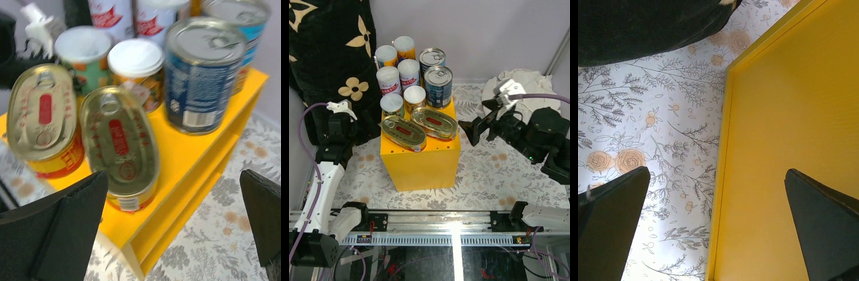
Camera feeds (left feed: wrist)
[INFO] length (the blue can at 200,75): 13.4 cm
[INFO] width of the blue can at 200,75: 7.7 cm
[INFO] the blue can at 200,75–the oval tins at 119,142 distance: 10.5 cm
